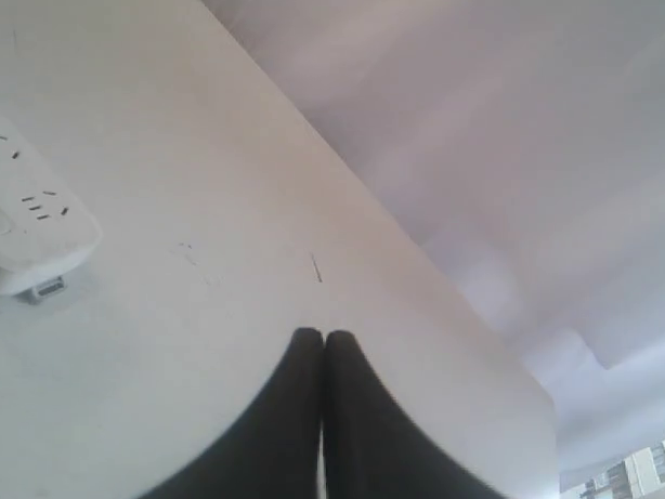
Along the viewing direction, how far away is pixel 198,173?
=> Approximately 0.467 m.
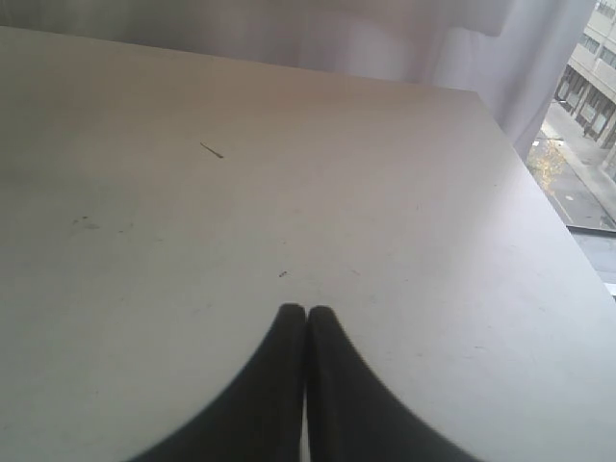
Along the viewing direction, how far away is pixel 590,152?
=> Approximately 2.200 m.
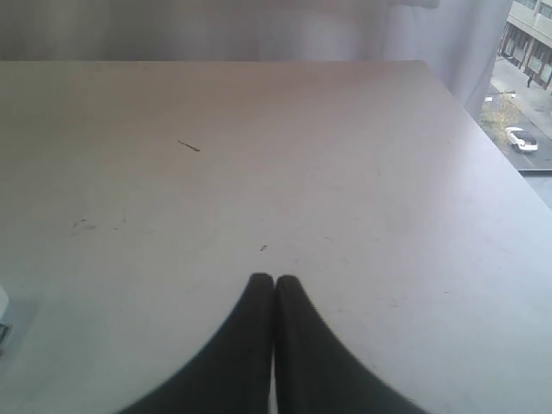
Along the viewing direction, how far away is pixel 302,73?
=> Approximately 0.647 m.
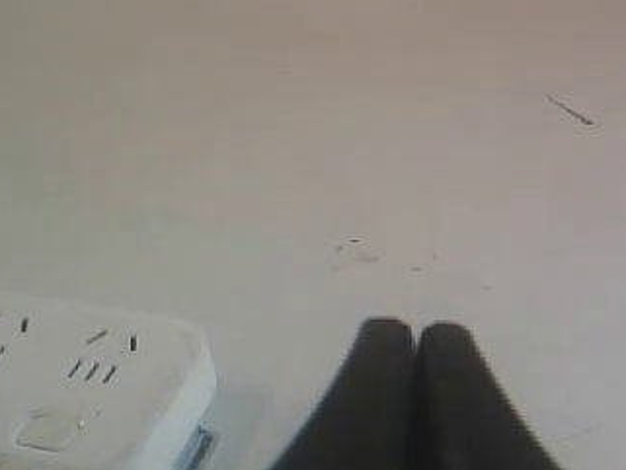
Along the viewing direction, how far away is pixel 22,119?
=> Approximately 0.520 m.
